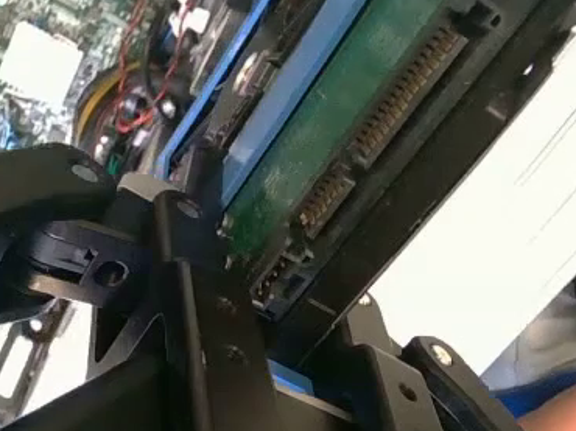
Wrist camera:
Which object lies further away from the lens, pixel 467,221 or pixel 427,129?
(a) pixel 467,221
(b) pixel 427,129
a
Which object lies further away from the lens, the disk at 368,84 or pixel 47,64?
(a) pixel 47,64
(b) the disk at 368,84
a
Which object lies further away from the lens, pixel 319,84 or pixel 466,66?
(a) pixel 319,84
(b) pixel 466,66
a
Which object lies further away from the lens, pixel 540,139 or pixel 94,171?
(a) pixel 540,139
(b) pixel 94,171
a
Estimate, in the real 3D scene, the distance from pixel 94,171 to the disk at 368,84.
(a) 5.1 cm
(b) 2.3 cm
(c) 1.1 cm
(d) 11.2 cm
a
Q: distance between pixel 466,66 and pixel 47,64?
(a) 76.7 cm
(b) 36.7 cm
b
